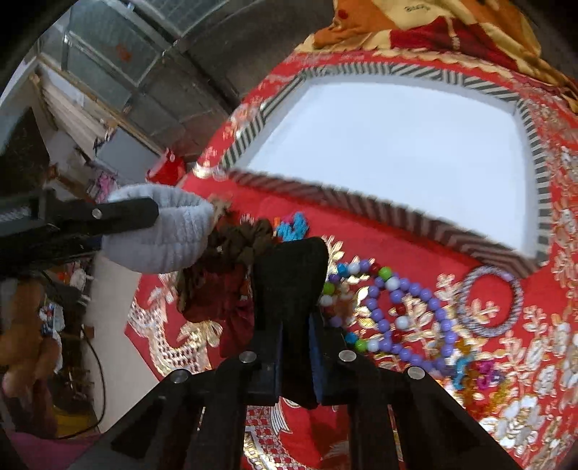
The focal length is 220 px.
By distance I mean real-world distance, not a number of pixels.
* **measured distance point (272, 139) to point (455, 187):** 23 centimeters
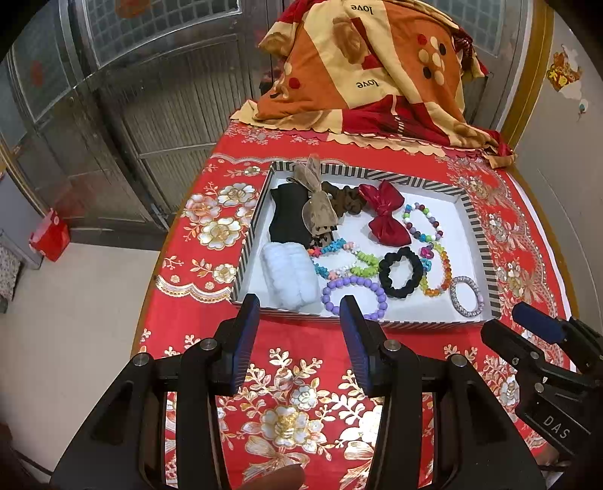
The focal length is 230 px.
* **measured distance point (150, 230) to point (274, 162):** 137 centimeters
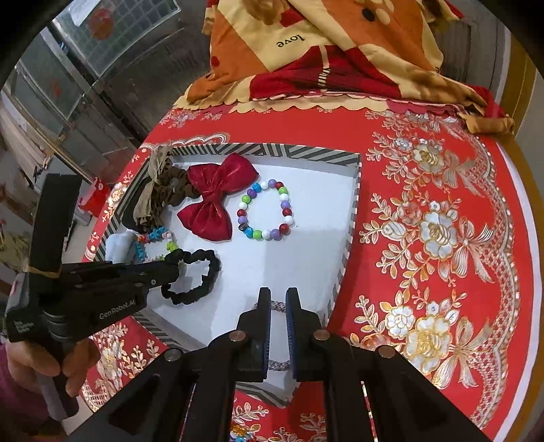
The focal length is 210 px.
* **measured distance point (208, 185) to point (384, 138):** 24 centimeters
